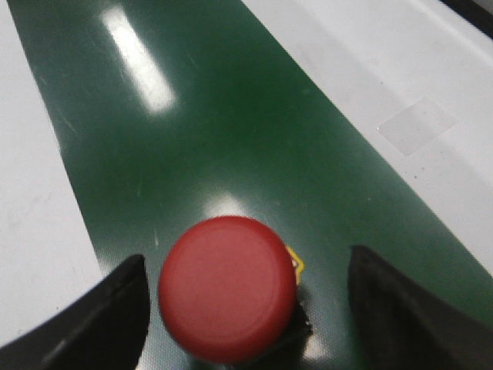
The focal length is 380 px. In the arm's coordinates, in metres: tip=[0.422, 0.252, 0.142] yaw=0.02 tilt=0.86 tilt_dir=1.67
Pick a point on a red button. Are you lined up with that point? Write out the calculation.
Red button: pixel (226, 289)
Going straight down, the gripper lands at: (254, 280)
Gap right in the image ≈ -0.006 m
Gap up in the image ≈ -0.005 m
Image right, in the arm's axes = (cos(yaw), sin(yaw)) = (cos(0.02), sin(0.02)) = (1.000, 0.020)
Image up, in the arm's axes = (-sin(yaw), cos(yaw)) = (-0.020, 1.000)
Move = gap right × image right + gap up × image up = -0.006 × (1.000, 0.020) + (-0.005) × (-0.020, 1.000) = (-0.006, -0.005) m
Target = tip + move = (0.422, 0.252) + (-0.006, -0.005) = (0.416, 0.247) m
Length of the move = √((-0.006)² + (-0.005)²) = 0.008 m
Lined up (within 0.02 m)? 0.008 < 0.02, so yes
